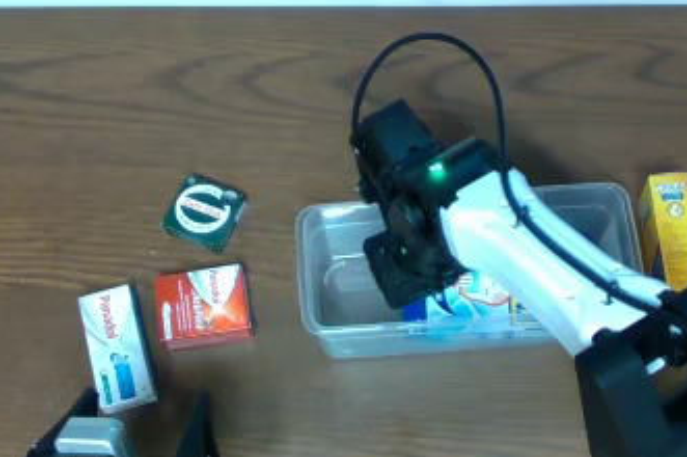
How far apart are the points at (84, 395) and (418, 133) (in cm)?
33.6
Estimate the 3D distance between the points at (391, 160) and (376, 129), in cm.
2.7
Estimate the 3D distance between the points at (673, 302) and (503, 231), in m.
0.13
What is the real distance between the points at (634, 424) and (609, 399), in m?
0.02
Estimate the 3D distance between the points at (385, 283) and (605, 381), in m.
0.36
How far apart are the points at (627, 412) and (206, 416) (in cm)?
34.3
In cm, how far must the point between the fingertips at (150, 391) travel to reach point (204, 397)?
5.0
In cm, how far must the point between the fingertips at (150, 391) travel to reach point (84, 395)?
5.1
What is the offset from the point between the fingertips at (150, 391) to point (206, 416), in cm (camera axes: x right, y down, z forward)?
4.9, 1.8, -2.2
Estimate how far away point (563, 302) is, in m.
0.58
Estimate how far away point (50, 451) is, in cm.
70.7
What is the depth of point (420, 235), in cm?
70.6
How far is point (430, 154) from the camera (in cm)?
75.0
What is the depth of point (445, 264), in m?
0.81
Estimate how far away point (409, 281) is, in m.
0.86
